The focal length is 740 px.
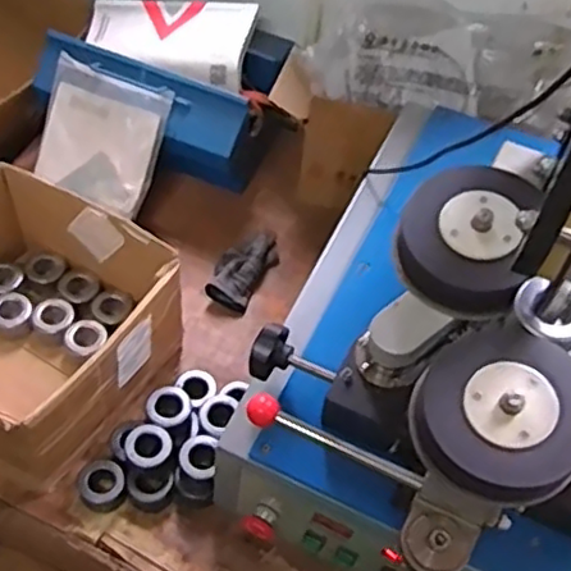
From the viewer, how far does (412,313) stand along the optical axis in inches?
29.23

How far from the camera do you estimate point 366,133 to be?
3.871 ft

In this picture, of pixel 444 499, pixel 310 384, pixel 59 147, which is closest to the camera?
pixel 444 499

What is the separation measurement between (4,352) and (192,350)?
27.2cm

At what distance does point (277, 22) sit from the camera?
1227 millimetres

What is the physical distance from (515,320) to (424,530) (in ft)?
0.646

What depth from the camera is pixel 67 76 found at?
45.87 inches

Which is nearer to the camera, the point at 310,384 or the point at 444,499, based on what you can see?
the point at 444,499

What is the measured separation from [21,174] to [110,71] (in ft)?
0.749

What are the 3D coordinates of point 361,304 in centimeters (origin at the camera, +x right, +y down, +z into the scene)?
(8.8, 2.4, 88.4)

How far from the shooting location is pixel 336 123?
1.198 meters

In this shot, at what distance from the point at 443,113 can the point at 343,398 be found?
471 millimetres

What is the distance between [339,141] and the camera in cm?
120.0

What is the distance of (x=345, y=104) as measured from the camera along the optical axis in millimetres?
1170

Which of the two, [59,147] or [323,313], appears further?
[59,147]

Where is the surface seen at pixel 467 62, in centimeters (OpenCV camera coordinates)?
(25.9, -31.5, 114.2)

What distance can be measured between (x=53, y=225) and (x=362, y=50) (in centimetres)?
50.8

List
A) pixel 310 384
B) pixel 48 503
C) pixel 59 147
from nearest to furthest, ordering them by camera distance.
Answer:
pixel 310 384
pixel 48 503
pixel 59 147

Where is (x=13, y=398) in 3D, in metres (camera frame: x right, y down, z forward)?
(-0.385, 0.159, 1.012)

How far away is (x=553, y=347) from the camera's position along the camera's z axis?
0.614 metres

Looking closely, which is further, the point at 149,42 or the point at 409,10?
the point at 149,42

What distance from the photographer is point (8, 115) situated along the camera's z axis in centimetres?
123.4

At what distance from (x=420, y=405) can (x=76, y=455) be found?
515mm
